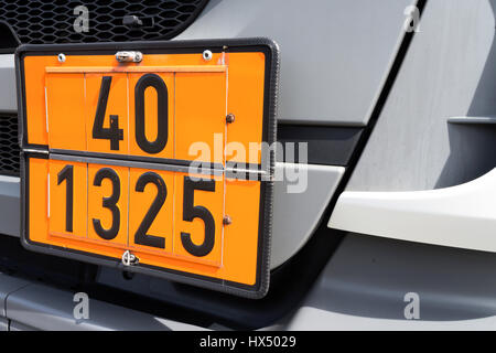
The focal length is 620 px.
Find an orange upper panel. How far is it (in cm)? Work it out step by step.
Position in the image: (174, 108)
Edges: (27, 99), (262, 108)
Apparent size = sqrt((262 - 27)**2 + (108 - 99)**2) = 235 px
Actual size ~ 31.6 cm
Depth = focal length * actual size / apparent size = 620 * 31.6 / 235 = 83.4 cm
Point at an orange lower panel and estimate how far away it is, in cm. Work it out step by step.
Position in the image: (138, 206)
Edges: (28, 195), (257, 237)
Apparent size = sqrt((257 - 28)**2 + (237 - 195)**2) = 233 px
Actual size ~ 32.3 cm
Depth = focal length * actual size / apparent size = 620 * 32.3 / 233 = 85.9 cm
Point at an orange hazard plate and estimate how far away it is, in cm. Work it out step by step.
Position in the image: (151, 158)
Edges: (19, 94), (270, 215)
Apparent size = sqrt((270 - 19)**2 + (215 - 94)**2) = 279 px
Actual size ~ 38.1 cm
Depth = focal length * actual size / apparent size = 620 * 38.1 / 279 = 84.7 cm
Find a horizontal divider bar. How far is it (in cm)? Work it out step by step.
Position in the image: (161, 164)
Edges: (51, 153), (267, 173)
Apparent size = sqrt((267 - 51)**2 + (173 - 153)**2) = 217 px
Actual size ~ 29.4 cm
Depth = focal length * actual size / apparent size = 620 * 29.4 / 217 = 84.0 cm
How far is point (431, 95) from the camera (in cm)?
77.4
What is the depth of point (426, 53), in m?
0.770
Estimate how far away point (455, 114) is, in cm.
78.0
